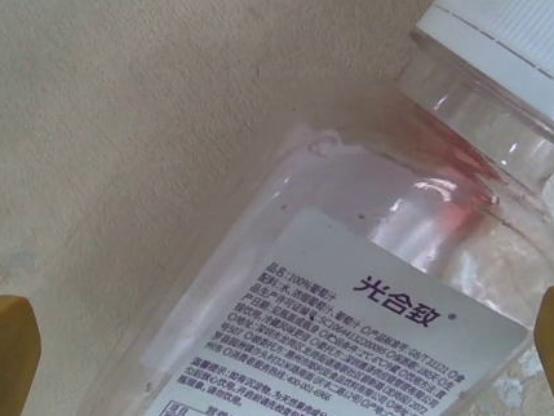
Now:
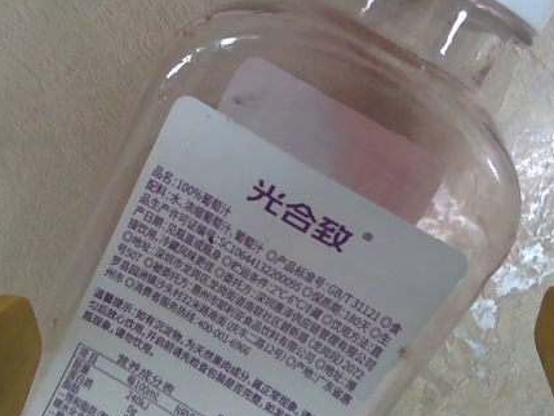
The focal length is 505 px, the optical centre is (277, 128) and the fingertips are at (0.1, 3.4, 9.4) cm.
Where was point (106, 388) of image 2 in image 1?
out of view
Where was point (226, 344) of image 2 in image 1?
[310, 393]
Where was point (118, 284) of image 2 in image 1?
[216, 354]
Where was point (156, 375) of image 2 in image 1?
out of view
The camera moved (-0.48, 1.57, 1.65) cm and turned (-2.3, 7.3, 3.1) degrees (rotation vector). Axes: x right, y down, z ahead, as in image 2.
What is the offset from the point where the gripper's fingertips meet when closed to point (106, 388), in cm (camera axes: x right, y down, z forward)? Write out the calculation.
Same point in image 1: out of view, so can't triangulate
Estimated depth ≈ 9.3 cm
Right of the camera = (x − centre x) × depth ÷ focal length = (106 − 277) × 9.3 ÷ 505 = -3.1 cm
Down from the camera = (y − centre y) × depth ÷ focal length = (388 − 128) × 9.3 ÷ 505 = 4.8 cm
From the fingertips = (right, down, depth) − fingertips = (-3.1, 4.8, 9.3) − (0.1, 3.4, 9.4) = (-3.2, 1.4, -0.1) cm
Between the fingers? maybe
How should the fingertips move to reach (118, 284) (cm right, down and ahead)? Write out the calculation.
Same point in image 1: (216, 354)
Lens distortion: small
Corrected for the turn = (216, 354) rotated by (2.3, -7.3, -3.1) degrees = (163, 339)
Parallax in y = 339 − 284 = 55 px
Pixels from centre = 339 − 128 = 211 px
Depth = (focal length × move down − pixels from centre × move ahead) ÷ parallax = (505 × 1.57 − 211 × 1.65) ÷ 55 = (792.85 − 348.15) ÷ 55 = 444.7 ÷ 55 = 8.1 cm
Right of the camera = (x − centre x) × depth ÷ focal length = (118 − 277) × 8.1 ÷ 505 = -2.6 cm
Down from the camera = (y − centre y) × depth ÷ focal length = (284 − 128) × 8.1 ÷ 505 = 2.5 cm
From the fingertips = (right, down, depth) − fingertips = (-2.6, 2.5, 8.1) − (0.1, 3.4, 9.4) = (-2.7, -0.9, -1.3) cm
Between the fingers? maybe
